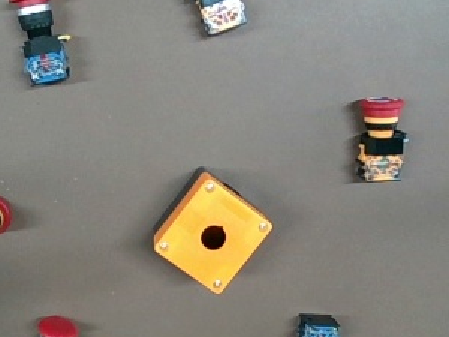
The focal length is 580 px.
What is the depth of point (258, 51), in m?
0.524
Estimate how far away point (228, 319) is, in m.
0.571
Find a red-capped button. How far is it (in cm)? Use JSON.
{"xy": [57, 330], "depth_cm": 54.2}
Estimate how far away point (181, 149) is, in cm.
53.7
